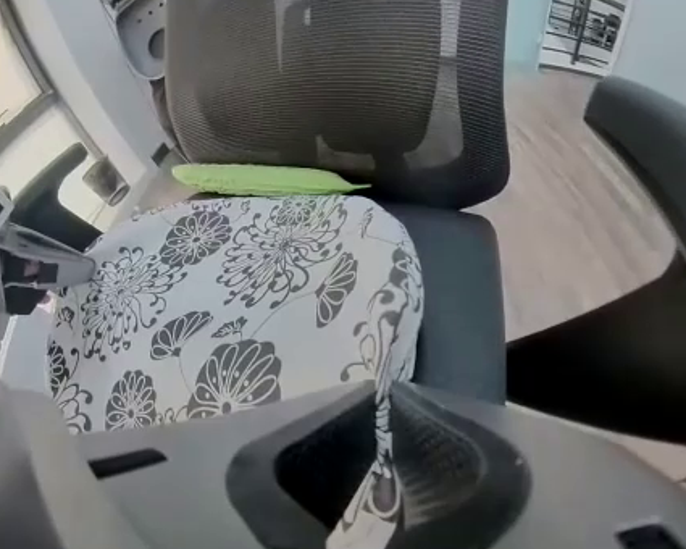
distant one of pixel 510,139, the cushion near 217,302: pixel 510,139
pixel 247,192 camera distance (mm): 350
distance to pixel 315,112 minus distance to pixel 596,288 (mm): -274
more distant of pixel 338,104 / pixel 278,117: pixel 278,117
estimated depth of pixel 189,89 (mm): 270
